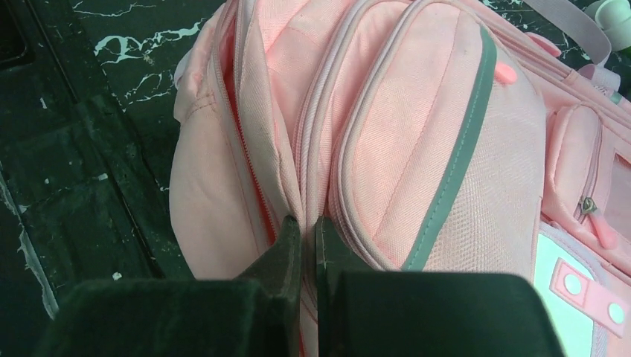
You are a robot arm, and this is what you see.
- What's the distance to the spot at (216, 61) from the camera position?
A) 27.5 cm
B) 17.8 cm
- B
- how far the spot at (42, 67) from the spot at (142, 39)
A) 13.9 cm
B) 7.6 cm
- B
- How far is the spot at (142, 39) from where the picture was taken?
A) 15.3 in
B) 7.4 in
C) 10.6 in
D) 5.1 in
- C
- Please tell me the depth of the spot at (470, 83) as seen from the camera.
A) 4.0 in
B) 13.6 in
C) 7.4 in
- C
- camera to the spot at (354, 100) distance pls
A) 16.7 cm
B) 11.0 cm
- A
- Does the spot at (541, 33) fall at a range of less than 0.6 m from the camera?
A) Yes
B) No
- A
